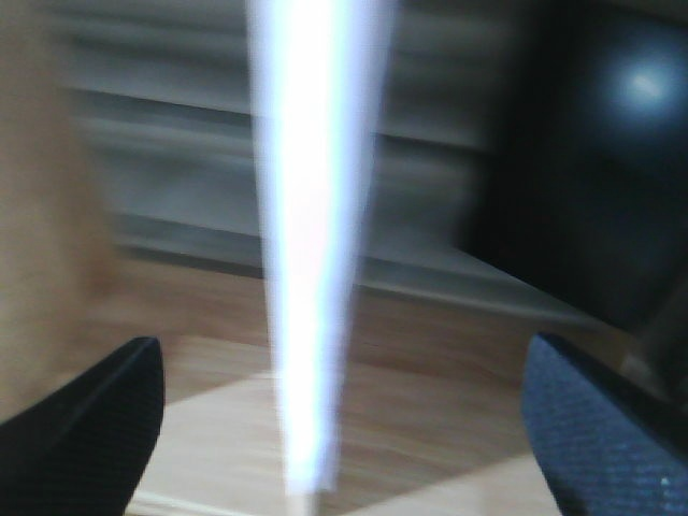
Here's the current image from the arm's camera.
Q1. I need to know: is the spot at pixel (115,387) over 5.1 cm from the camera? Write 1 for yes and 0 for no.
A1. 1

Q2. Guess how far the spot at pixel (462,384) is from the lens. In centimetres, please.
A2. Its depth is about 63.3 cm.

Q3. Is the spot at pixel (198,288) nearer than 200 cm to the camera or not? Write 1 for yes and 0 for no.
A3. 1

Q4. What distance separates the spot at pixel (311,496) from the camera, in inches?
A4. Approximately 21.0 in.

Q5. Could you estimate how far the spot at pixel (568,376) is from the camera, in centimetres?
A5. 9.9 cm or so.

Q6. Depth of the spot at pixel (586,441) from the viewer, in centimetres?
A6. About 9.3 cm.

